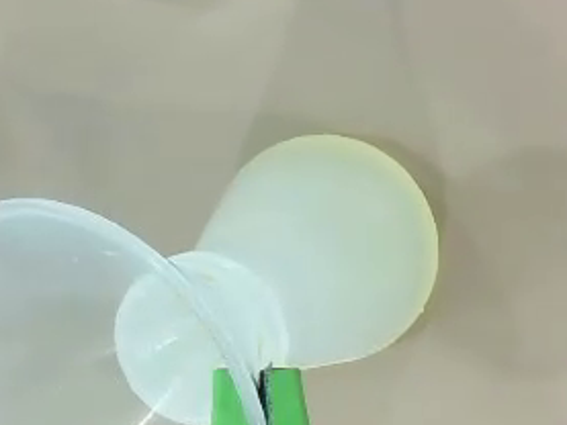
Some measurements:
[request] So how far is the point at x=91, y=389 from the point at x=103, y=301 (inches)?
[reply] 0.9 in
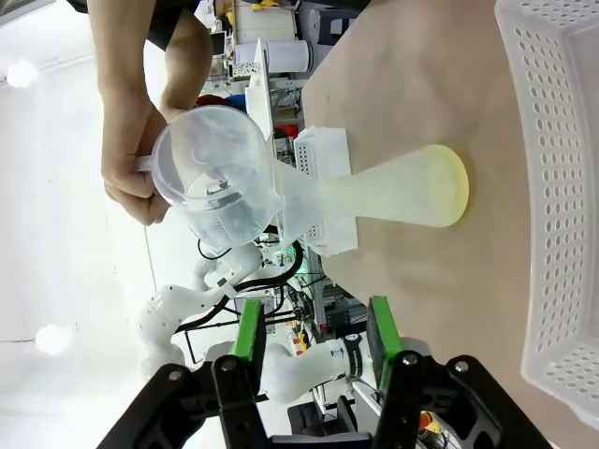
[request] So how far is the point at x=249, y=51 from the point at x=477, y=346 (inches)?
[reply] 126.6 in
